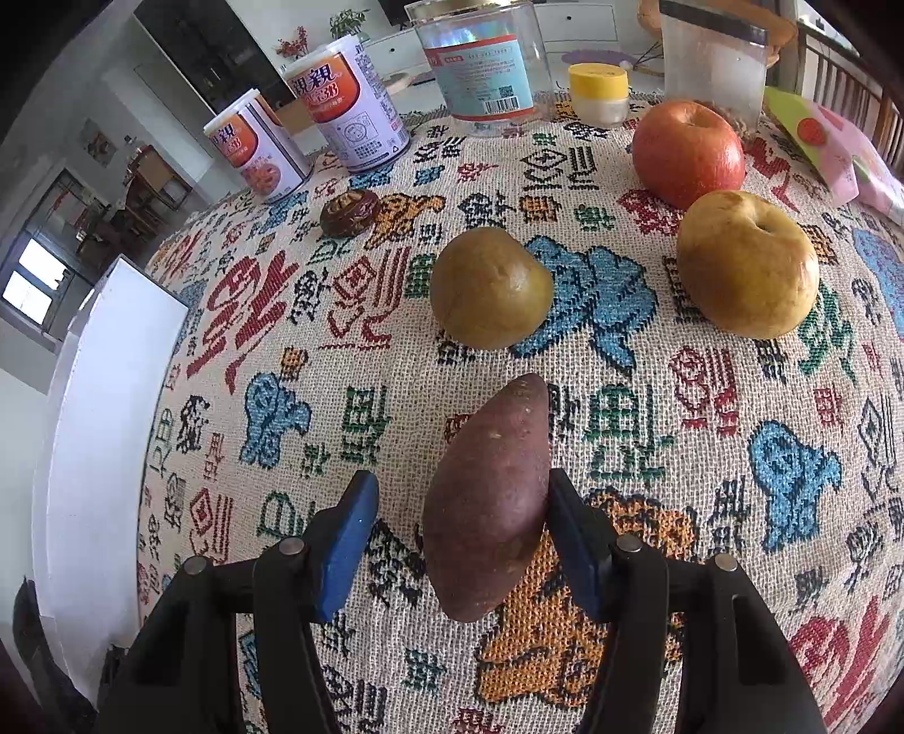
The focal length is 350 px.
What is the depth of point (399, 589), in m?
0.121
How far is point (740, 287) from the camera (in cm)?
8.8
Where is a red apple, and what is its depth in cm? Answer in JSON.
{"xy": [689, 154], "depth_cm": 11.0}
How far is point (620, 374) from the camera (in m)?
0.127
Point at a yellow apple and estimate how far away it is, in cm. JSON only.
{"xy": [739, 284], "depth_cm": 8.8}
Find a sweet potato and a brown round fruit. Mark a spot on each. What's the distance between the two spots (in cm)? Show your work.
Sweet potato: pixel (485, 508), depth ≈ 9.0 cm
Brown round fruit: pixel (491, 294), depth ≈ 11.6 cm
Gap in the image plane ≈ 6.5 cm
Depth gap = 11.6 - 9.0 = 2.6 cm
Distance = √(gap in the image plane² + depth gap²) = √(6.5² + 2.6²) = 7.0 cm
